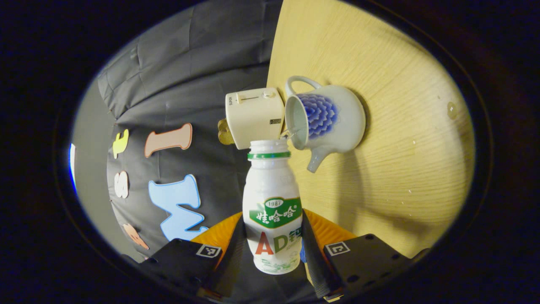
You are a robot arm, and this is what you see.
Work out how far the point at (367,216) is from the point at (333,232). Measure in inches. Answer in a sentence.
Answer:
The segment joining the point at (367,216) and the point at (333,232) has a length of 2.6 in.
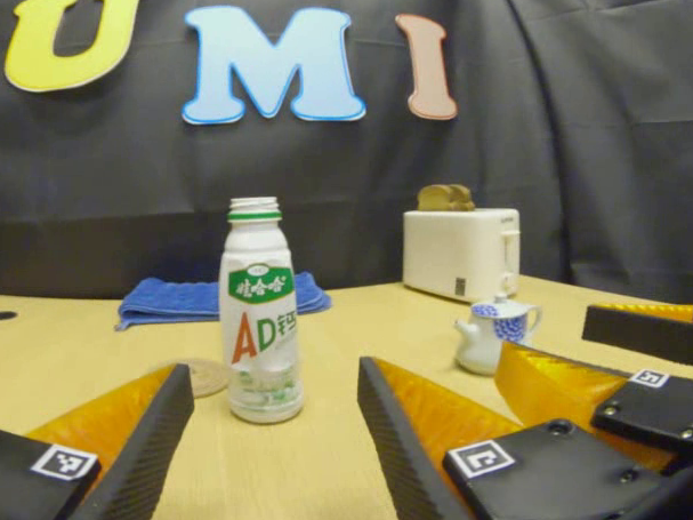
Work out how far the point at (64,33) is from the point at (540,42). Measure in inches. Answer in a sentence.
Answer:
The segment joining the point at (64,33) and the point at (540,42) has a length of 50.2 in.
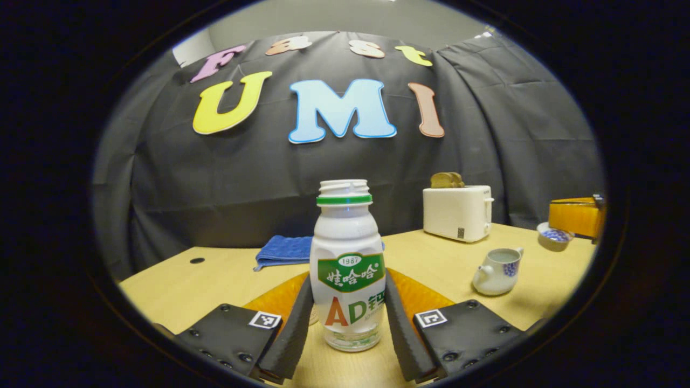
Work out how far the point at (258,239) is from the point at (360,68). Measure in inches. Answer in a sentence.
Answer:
The segment joining the point at (258,239) and the point at (360,68) has a length of 35.9 in.
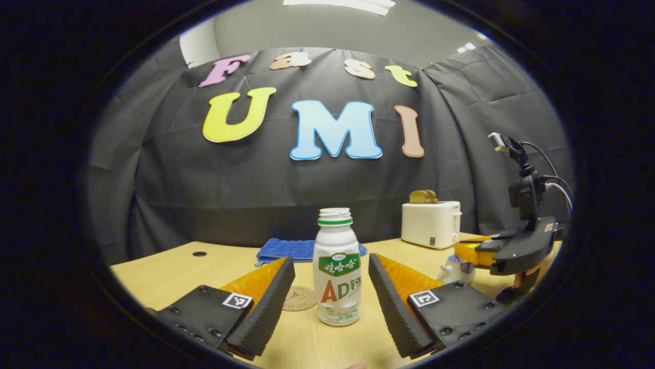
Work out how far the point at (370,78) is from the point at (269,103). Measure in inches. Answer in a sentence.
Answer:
The segment joining the point at (370,78) and the point at (269,103) has a length of 24.1 in.
